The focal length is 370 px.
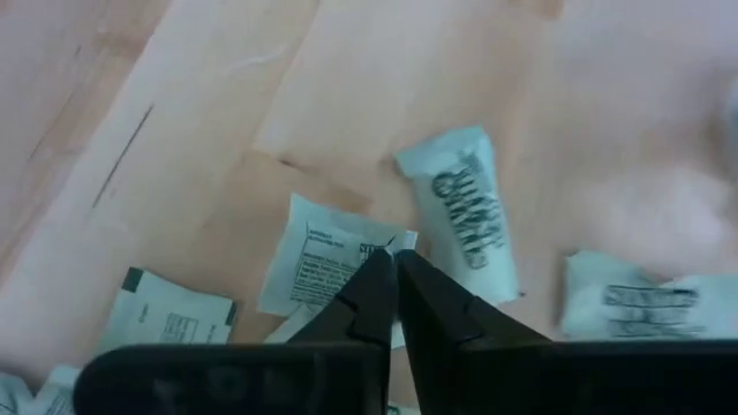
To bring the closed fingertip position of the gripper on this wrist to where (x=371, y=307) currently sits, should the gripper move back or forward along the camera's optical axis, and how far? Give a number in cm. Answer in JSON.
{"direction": "back", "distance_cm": 3.9}

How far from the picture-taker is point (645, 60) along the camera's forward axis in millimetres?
147

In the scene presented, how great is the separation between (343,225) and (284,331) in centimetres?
3.5

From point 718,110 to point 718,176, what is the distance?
0.03 m

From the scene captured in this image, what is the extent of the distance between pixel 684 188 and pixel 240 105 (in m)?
0.16

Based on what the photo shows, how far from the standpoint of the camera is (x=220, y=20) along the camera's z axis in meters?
0.13

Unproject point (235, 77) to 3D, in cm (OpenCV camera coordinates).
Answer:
(-4.4, -4.3, 12.5)

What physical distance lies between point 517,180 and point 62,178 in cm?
14.5

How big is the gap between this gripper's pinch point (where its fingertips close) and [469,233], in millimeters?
25

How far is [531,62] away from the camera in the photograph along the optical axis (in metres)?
0.14

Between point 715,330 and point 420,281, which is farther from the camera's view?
point 715,330

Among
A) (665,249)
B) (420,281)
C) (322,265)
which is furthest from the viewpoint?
(665,249)

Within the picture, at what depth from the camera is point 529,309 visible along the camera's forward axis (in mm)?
122

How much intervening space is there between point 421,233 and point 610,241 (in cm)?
6.8

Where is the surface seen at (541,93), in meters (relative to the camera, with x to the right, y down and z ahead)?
(0.065, -0.041, 0.138)

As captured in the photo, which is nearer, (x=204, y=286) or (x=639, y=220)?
(x=204, y=286)

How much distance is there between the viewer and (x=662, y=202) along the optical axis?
0.14m

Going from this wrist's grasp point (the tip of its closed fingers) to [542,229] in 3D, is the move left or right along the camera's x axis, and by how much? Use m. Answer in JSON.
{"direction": "right", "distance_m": 0.049}

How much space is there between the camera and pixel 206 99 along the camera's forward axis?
0.12 m

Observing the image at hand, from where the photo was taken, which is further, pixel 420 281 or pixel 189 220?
pixel 189 220

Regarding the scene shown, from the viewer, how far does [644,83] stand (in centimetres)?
14.5

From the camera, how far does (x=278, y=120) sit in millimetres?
124

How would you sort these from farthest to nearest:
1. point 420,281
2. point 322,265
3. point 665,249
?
point 665,249, point 322,265, point 420,281

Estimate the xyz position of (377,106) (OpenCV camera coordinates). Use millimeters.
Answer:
(4, -34, 129)

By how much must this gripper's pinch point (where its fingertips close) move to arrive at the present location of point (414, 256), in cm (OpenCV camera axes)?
(0.2, -0.5, -0.9)

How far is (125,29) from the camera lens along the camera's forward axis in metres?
0.12

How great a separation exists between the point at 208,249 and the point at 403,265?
0.197 ft
